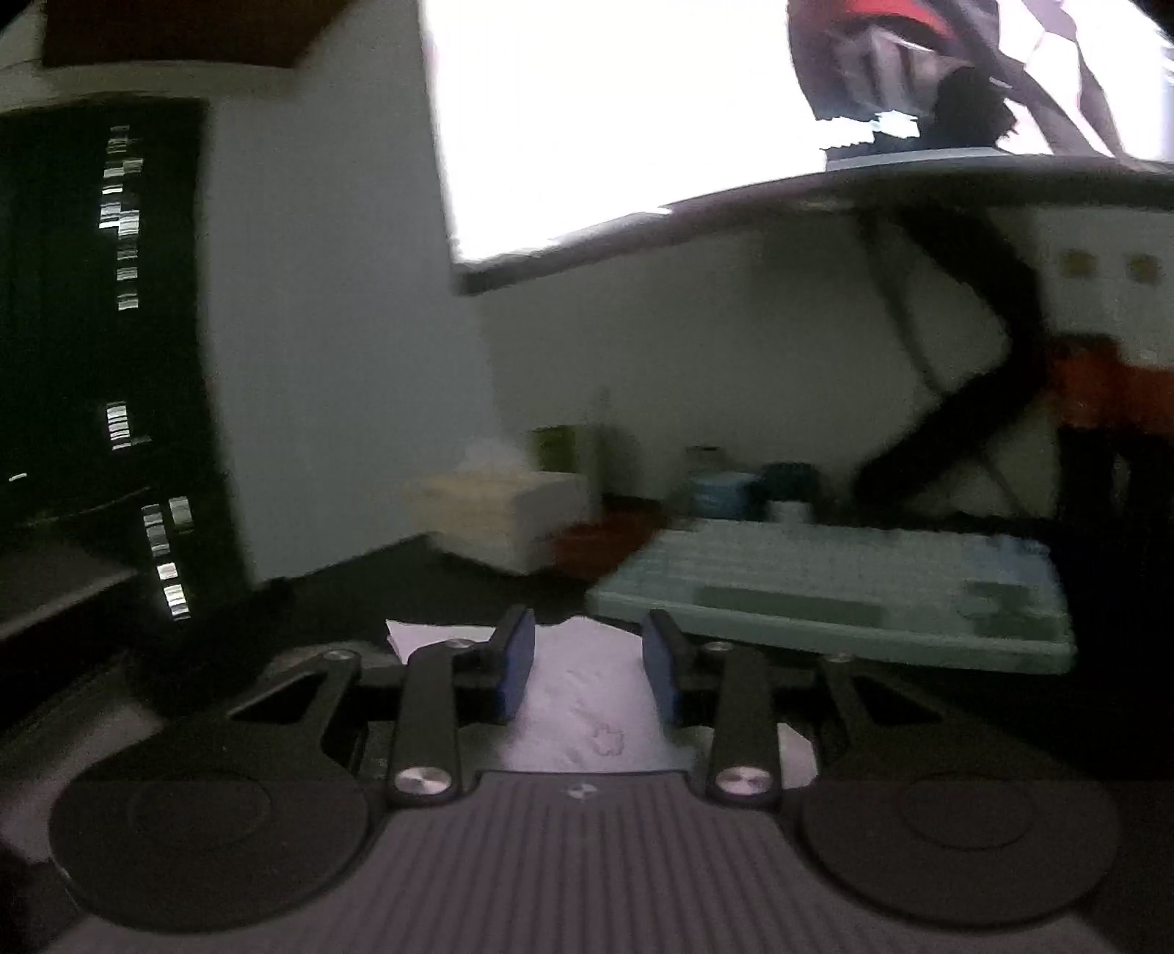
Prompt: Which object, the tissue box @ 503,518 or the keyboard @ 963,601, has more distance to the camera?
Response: tissue box

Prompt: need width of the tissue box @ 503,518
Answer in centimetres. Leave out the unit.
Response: 9.0

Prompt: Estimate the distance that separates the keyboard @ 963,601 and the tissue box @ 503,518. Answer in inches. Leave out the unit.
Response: 14.3

